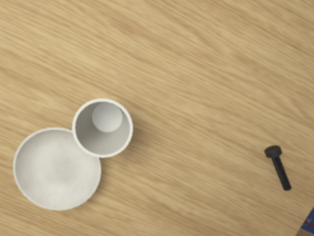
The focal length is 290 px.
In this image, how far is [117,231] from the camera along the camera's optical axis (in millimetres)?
439

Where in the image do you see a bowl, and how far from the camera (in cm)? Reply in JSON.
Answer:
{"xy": [55, 170], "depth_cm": 40.9}

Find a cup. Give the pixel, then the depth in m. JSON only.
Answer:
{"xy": [102, 128], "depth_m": 0.405}

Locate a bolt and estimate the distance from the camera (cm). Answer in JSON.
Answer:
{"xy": [278, 164], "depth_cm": 42.7}

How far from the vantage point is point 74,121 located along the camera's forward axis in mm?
324

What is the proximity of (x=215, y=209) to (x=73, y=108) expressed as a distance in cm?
26.4

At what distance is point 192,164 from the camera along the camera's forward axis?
17.02 inches

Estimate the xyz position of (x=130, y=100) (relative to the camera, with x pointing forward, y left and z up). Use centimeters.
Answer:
(40.6, 3.9, 2.5)

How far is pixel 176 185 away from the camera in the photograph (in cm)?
43.5

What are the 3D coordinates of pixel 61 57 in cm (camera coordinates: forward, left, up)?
(38.6, 13.1, 8.3)

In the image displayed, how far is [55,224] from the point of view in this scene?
42.7 cm

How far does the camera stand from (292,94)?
42.9 cm

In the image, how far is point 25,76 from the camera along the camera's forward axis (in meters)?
0.386

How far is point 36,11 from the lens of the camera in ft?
1.225
